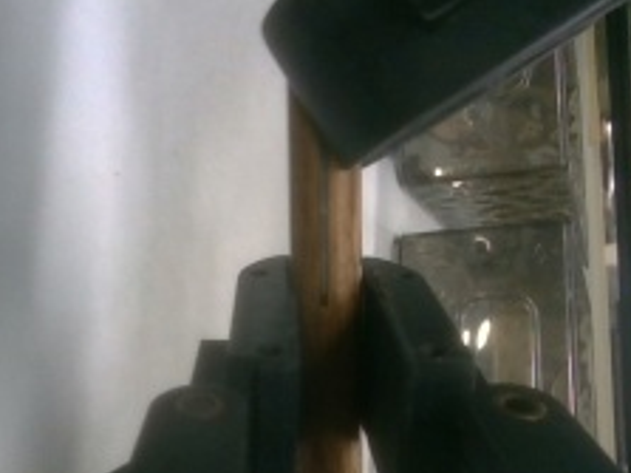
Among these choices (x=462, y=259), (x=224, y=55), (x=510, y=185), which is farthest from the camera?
(x=510, y=185)

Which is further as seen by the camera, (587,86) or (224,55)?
(587,86)

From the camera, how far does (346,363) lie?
0.084m

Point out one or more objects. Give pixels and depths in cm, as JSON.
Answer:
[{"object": "handle", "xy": [323, 179], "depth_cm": 7.9}]

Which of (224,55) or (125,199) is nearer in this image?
(125,199)

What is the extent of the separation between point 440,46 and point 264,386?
0.041 meters

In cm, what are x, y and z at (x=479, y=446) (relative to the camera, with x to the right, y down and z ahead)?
(1.7, 2.2, 6.4)

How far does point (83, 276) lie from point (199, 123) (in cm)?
5.6

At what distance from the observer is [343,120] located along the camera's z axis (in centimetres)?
6.8

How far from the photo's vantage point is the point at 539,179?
11.51 inches

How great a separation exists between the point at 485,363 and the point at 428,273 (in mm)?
47

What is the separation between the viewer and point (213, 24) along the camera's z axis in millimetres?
165

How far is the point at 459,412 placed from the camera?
70 millimetres

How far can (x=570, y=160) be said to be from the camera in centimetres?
27.6

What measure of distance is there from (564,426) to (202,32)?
5.19 inches

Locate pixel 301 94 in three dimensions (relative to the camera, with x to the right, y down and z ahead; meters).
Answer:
(-0.002, -0.016, 0.070)

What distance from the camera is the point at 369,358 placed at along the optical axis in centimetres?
8.4

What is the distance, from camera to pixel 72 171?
115 millimetres
